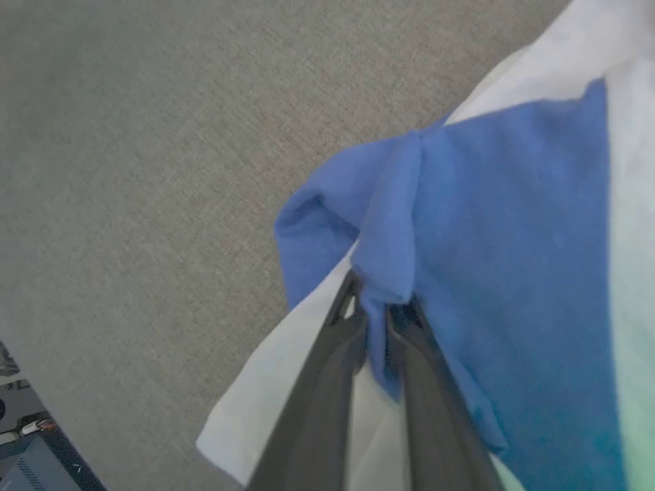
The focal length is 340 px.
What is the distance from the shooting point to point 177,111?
15.1 cm

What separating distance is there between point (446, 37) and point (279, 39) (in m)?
0.068

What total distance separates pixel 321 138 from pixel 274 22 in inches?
2.30

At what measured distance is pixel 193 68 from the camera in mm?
150

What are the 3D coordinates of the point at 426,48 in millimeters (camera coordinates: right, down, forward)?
(39, -77, 128)

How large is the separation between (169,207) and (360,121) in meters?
0.087

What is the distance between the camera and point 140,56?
6.35 inches

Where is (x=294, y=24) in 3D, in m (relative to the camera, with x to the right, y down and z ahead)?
(-0.014, -0.093, 0.142)

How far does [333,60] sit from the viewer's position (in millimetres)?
135

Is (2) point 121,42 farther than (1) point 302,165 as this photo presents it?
Yes

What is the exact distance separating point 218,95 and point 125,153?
0.164 ft

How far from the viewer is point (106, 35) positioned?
16.9 centimetres

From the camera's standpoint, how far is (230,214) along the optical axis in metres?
0.139

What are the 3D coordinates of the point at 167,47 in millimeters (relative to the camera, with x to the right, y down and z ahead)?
(-72, -89, 156)

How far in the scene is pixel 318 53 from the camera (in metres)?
0.137

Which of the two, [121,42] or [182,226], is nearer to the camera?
[182,226]

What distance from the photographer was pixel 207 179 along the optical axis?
0.473 feet

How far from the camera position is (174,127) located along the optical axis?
151 mm

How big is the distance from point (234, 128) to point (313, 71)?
0.039 m

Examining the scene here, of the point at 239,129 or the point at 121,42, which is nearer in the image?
the point at 239,129
